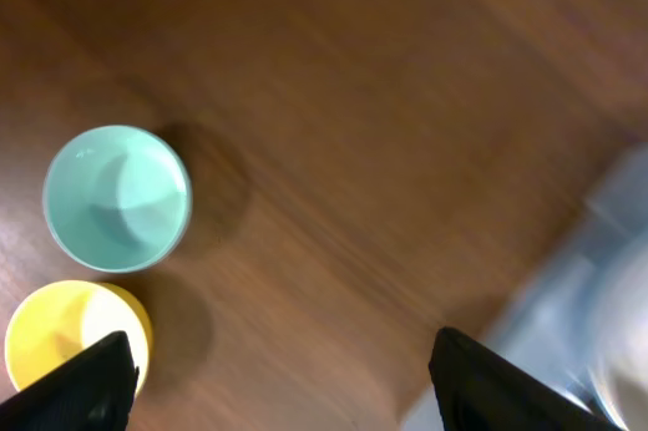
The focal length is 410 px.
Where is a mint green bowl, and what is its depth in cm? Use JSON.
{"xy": [116, 187], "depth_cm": 37.4}
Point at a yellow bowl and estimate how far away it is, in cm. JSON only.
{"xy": [75, 310], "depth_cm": 37.4}
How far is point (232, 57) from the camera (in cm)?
37.3
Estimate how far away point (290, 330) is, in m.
0.375
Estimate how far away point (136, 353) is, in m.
0.376
